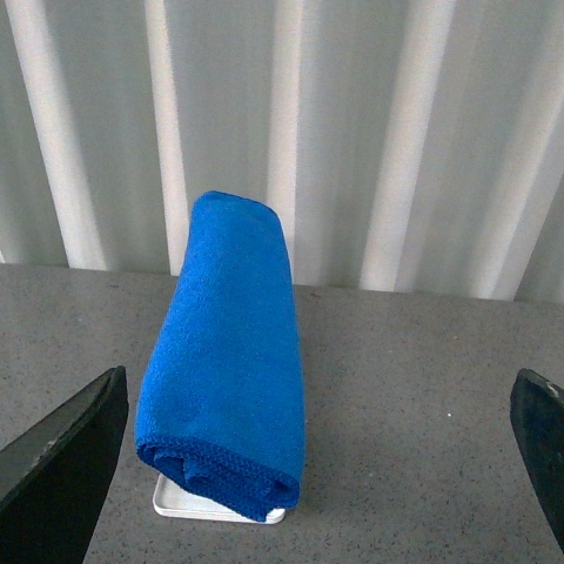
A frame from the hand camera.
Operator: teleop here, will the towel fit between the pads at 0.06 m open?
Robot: no
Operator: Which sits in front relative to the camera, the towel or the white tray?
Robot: the towel
